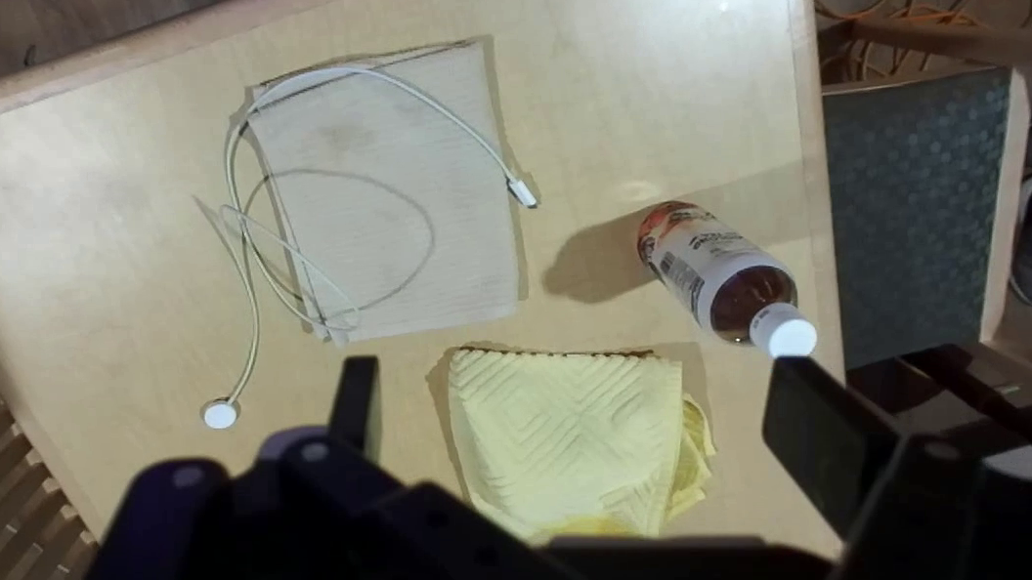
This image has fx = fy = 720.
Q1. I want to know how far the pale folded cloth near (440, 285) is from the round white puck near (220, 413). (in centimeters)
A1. 23.7 cm

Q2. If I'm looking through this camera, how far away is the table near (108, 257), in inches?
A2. 23.7 in

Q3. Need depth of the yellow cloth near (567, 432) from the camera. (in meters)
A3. 0.635 m

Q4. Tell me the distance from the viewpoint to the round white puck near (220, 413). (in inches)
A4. 25.9 in

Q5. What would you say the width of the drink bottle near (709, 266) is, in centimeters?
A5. 6.6 cm

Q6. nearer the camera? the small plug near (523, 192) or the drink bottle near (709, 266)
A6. the drink bottle

